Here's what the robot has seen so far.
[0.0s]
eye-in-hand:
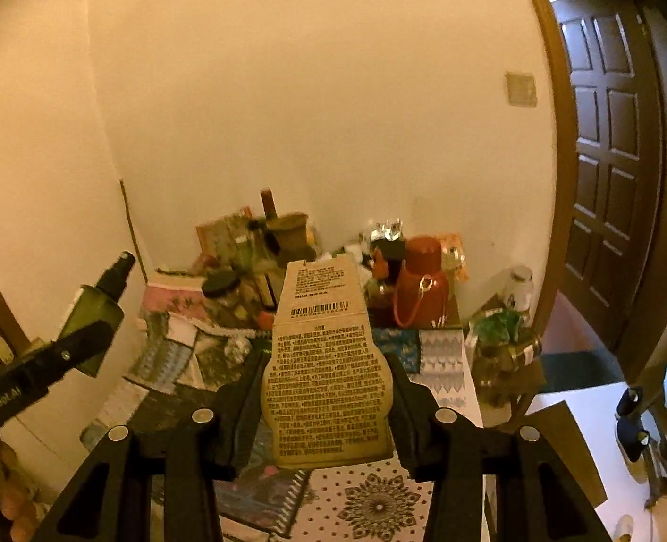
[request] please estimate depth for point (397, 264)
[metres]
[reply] 0.544 m.
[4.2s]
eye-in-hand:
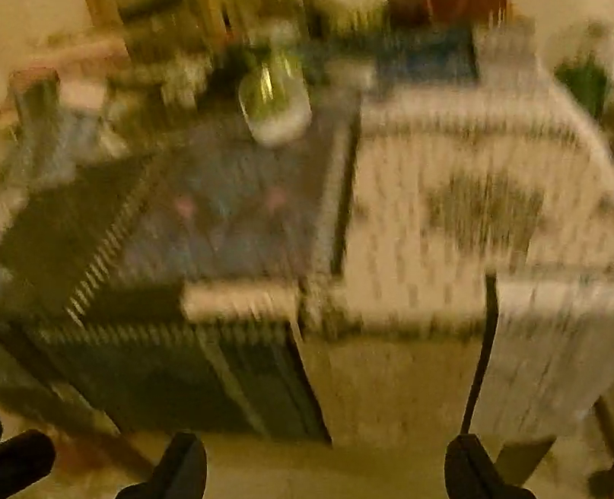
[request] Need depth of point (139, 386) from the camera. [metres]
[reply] 0.395 m.
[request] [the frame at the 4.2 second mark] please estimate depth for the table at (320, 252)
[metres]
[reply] 0.332 m.
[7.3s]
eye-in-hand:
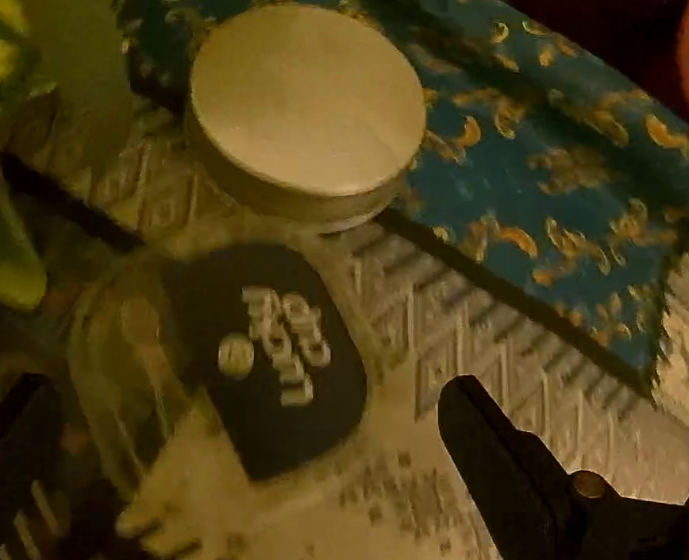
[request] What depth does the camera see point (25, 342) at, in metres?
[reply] 0.111 m.
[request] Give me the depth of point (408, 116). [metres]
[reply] 0.146 m.
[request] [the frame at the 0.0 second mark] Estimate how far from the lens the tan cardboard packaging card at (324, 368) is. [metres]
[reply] 0.097 m.
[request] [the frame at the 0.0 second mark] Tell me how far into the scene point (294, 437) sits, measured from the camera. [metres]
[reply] 0.082 m.
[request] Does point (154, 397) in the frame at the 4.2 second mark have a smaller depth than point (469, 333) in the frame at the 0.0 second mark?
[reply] Yes.
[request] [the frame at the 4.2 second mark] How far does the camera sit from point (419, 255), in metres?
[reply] 0.311 m.
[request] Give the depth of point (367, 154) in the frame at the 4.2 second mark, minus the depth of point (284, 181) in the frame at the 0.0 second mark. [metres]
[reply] -0.371 m.
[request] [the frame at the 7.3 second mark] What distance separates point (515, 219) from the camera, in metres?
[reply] 0.163 m.
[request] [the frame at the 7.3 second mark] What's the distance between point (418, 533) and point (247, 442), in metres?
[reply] 0.055 m.
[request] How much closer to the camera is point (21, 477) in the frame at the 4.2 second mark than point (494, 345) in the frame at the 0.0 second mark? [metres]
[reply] 0.528 m.
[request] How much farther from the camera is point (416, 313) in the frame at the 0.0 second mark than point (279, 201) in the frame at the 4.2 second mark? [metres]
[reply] 0.108 m.
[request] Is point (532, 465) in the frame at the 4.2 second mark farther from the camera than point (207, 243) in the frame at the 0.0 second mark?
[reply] No.
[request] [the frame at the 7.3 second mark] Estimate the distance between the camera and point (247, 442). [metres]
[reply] 0.119 m.
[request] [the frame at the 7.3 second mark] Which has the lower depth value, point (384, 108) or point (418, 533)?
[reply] Point (418, 533).
